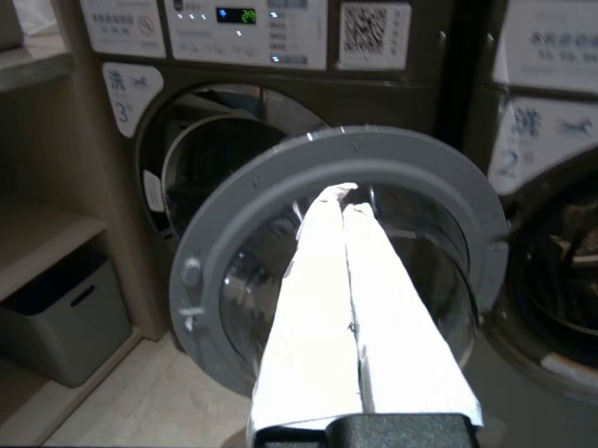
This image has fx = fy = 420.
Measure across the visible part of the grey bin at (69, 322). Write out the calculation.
True size ≈ 36.0 cm
Edges: (15, 361), (118, 288)
Size in pixels = √((118 - 15)² + (361 - 288)²) = 126 px
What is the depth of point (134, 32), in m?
0.712
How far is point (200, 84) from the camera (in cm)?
72.8
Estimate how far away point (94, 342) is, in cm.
113.3
